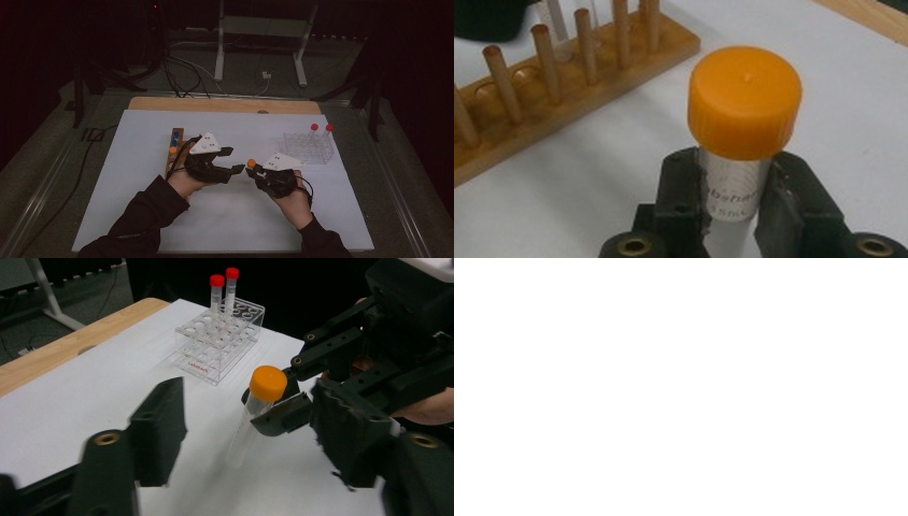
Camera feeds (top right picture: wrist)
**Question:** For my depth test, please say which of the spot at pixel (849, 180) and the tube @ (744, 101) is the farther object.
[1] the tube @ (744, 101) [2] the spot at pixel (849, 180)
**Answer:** 2

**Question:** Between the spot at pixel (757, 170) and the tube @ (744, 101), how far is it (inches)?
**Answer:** 1.0 in

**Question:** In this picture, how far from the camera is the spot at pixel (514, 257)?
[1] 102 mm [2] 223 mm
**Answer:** 2

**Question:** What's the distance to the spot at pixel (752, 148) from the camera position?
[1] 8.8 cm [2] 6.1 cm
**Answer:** 2

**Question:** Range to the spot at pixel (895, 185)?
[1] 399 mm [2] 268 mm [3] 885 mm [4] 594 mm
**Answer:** 2

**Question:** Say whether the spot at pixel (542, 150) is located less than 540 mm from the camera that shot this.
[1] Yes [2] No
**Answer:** 1

